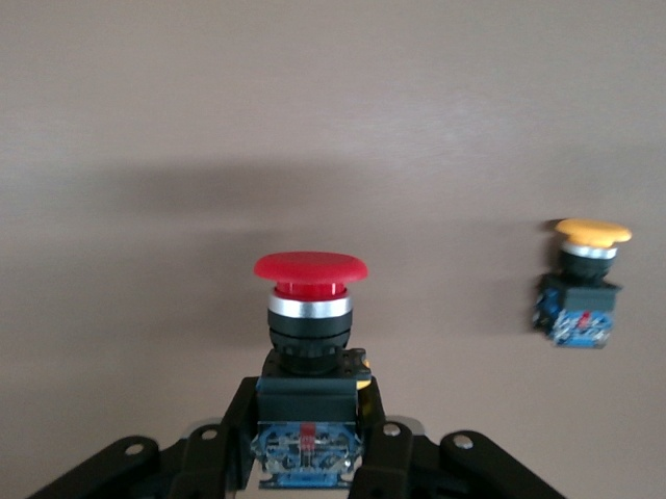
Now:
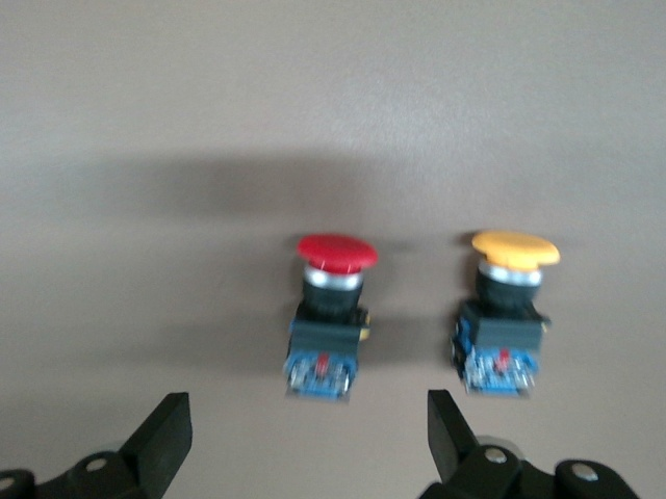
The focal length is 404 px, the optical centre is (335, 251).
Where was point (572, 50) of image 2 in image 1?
[636, 74]
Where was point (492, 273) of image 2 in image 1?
[574, 250]
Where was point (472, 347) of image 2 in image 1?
[560, 311]
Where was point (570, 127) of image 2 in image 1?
[633, 134]
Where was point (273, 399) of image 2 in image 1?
[388, 361]
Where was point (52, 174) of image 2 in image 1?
[219, 179]
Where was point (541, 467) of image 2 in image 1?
[605, 413]
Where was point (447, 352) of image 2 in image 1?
[532, 318]
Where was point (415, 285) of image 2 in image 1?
[507, 263]
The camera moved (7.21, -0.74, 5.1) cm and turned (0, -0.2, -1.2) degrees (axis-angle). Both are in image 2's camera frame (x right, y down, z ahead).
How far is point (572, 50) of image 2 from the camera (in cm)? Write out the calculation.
Same point in image 1: (636, 74)
Lens distortion: small
Without the rotation = (636, 74) rotated by (0, 0.2, 1.2) degrees = (642, 80)
Shift in x = 642 - 572 = 70 px
Pixels from centre = 642 - 335 = 307 px
Depth = (focal length · move right - pixels from centre · move ahead) / shift = (404 · 7.21 - 307 · 5.1) / 70 = (2912.84 - 1565.7) / 70 = 1347.14 / 70 = 19.2 cm
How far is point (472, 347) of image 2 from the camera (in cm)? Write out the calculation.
Same point in image 1: (560, 311)
Lens distortion: small
Without the rotation = (560, 311) rotated by (0, 0.2, 1.2) degrees = (561, 316)
Shift in x = 561 - 472 = 89 px
Pixels from centre = 561 - 335 = 226 px
Depth = (focal length · move right - pixels from centre · move ahead) / shift = (404 · 7.21 - 226 · 5.1) / 89 = (2912.84 - 1152.6) / 89 = 1760.24 / 89 = 19.8 cm
